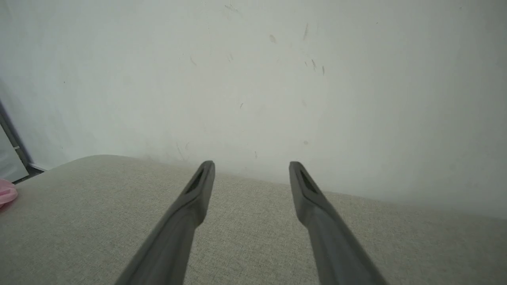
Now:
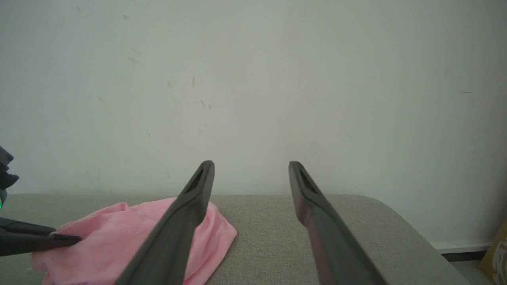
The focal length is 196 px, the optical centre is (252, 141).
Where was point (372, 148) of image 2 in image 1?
out of view
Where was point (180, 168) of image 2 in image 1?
[270, 149]
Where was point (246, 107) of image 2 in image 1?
[382, 70]
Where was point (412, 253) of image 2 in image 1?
out of view
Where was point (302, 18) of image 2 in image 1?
out of view
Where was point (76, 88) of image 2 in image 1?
[169, 48]
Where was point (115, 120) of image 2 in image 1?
[205, 87]
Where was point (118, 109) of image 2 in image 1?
[209, 72]
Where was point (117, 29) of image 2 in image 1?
out of view
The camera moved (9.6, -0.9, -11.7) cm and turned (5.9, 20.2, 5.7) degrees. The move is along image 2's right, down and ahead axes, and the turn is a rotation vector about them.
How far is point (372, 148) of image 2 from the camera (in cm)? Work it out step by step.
In image 1: out of view, so can't triangulate
Estimated depth ≈ 52.7 cm
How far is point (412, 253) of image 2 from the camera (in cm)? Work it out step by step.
In image 1: out of view, so can't triangulate
Estimated depth ≈ 28.7 cm
